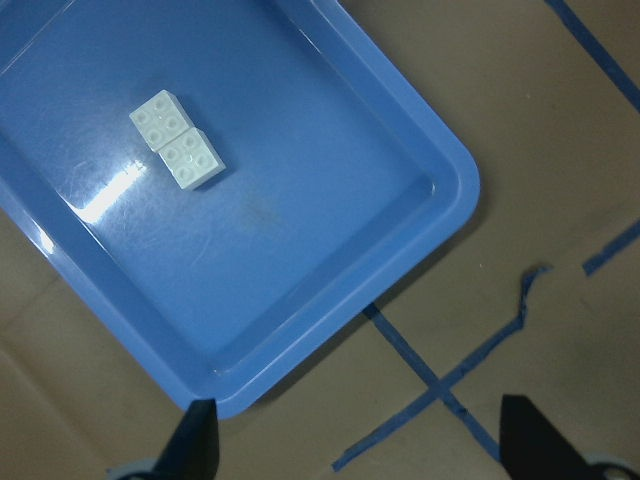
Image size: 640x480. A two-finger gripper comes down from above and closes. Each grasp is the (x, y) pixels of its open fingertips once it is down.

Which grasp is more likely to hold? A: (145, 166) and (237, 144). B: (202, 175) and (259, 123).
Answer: A

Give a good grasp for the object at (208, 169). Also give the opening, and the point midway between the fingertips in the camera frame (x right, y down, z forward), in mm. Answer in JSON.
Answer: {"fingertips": [[153, 166], [212, 118]], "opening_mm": 56, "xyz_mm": [-102, -71, 339]}

